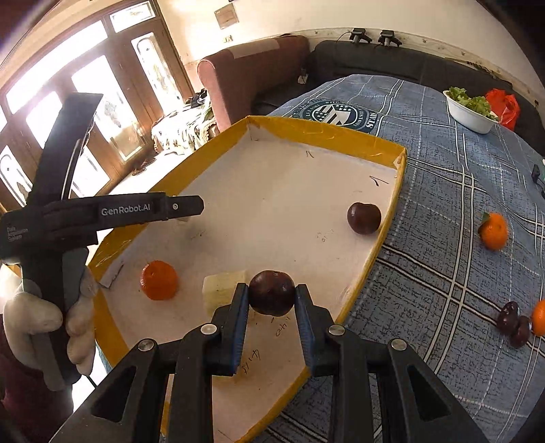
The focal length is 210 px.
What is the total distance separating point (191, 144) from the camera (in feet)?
5.49

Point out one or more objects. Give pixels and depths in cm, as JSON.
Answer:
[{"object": "dark plum", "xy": [271, 292], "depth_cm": 11.0}]

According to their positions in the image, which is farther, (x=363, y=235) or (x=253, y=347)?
(x=363, y=235)

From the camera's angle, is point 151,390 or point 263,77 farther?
point 263,77

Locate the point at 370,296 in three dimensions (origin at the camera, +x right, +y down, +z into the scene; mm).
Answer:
(77, 47, 142)

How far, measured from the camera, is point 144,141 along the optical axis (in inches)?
94.71

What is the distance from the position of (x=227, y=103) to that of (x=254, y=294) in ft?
4.33

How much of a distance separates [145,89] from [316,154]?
10.271 ft

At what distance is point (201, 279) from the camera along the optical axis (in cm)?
17.8

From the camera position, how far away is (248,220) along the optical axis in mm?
208

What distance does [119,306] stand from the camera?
0.575 ft

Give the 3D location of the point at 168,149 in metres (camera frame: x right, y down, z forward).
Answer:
(-1.189, -1.006, 2.111)

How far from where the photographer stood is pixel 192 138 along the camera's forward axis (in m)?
1.59

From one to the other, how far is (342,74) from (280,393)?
5.363 ft

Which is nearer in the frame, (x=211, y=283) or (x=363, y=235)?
(x=211, y=283)

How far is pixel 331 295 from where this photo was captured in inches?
5.77

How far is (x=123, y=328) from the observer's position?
15.5 centimetres

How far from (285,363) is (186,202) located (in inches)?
5.93
